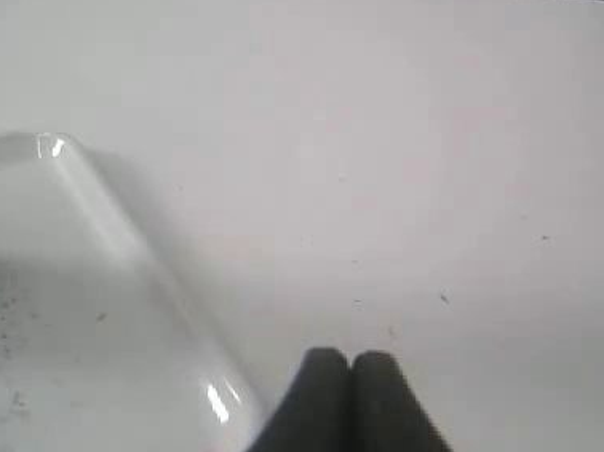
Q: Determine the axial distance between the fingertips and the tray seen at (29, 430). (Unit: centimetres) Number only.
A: 14.4
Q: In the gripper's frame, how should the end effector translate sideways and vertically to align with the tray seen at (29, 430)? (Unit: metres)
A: 0.115 left; 0.109 down
